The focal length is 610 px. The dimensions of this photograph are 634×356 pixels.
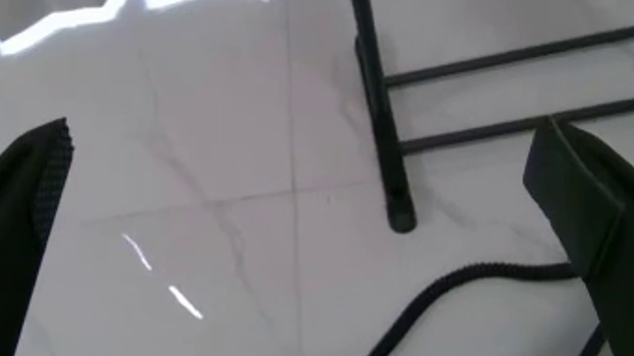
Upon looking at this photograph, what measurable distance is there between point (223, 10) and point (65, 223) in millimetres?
510

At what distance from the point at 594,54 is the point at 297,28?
496 millimetres

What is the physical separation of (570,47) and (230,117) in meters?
0.568

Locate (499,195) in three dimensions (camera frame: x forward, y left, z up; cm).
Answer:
(89.4, -25.5, -2.5)

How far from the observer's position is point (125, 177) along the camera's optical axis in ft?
3.334

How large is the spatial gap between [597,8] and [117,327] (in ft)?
3.053

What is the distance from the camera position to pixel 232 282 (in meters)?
0.885

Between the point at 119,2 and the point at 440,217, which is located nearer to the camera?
the point at 440,217

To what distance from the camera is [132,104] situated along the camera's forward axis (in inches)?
43.03

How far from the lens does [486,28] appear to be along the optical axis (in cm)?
105.9

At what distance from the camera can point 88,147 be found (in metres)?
1.048

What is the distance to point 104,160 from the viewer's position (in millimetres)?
1042

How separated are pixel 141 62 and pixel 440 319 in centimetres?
72.3

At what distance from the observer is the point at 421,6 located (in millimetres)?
1102

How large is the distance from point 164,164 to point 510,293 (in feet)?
1.891

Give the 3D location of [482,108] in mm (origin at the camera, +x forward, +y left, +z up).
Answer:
(981, -257, 110)

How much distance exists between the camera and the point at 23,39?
121.5cm

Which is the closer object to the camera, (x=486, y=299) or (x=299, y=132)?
(x=486, y=299)

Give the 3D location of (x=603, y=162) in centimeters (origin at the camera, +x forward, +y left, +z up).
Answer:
(19.5, -8.7, 0.5)

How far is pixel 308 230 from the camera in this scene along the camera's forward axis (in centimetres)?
91.0

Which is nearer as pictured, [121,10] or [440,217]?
[440,217]
